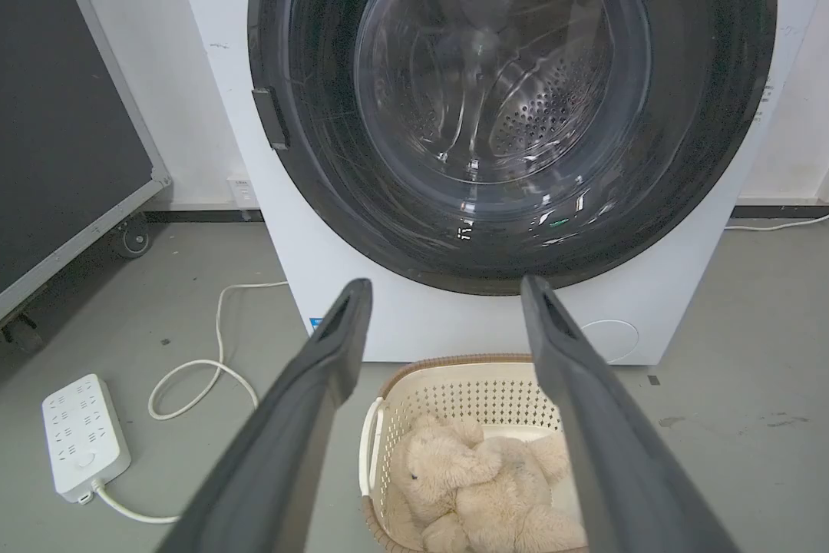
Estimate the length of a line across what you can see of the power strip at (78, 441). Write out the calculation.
Actual span: about 11.5 cm
Opposite edges: (48, 452), (120, 427)
Span in pixels = sqrt((120 - 48)^2 + (452 - 427)^2) = 76 px
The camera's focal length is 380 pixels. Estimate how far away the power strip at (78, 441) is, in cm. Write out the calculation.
Depth = focal length * actual span / span in pixels = 380 * 11.5 / 76 = 57.5 cm
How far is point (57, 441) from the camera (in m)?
0.582
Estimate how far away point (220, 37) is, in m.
0.368
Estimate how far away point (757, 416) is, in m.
0.604
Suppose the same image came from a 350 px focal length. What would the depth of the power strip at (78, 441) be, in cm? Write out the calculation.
Depth = focal length * actual span / span in pixels = 350 * 11.5 / 76 = 53.0 cm
